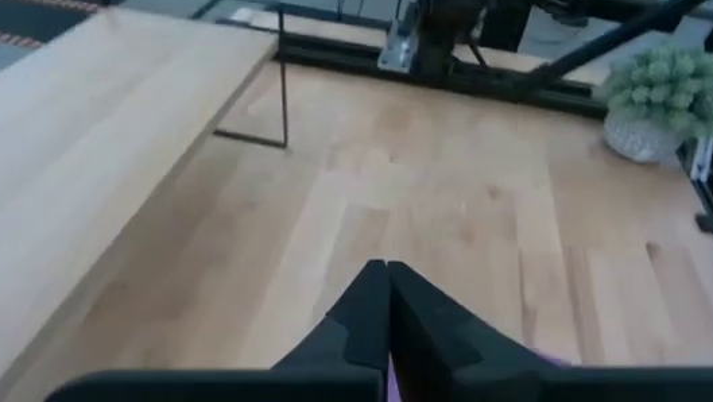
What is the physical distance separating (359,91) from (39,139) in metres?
0.445

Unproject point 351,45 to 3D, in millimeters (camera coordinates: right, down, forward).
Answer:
(-9, -262, 739)

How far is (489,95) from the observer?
26.61 inches

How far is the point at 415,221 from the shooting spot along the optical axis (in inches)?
18.82

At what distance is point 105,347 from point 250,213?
18.3cm

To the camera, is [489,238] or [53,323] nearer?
[53,323]

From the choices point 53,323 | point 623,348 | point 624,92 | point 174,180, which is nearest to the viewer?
point 53,323

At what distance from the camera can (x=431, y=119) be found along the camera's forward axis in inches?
24.61

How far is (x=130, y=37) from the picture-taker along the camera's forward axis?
423mm

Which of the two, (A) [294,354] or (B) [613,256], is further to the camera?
(B) [613,256]

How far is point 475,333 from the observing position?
0.068 metres

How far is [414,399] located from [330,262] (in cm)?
35.3

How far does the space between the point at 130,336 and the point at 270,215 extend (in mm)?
176

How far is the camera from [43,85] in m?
0.351

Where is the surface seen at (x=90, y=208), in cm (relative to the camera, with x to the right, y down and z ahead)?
(-16.1, 0.5, 26.0)

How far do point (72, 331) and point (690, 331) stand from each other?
54.8 cm

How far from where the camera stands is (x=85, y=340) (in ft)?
1.144

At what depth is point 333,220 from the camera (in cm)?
47.0

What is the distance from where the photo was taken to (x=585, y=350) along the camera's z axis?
1.251 ft

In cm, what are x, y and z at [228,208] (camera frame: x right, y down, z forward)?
(-13.8, 0.8, 46.9)

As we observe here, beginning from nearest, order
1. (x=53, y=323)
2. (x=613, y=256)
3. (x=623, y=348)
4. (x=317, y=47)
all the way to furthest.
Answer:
(x=53, y=323)
(x=623, y=348)
(x=613, y=256)
(x=317, y=47)

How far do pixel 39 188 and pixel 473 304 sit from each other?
354 mm

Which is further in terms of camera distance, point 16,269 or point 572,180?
point 572,180
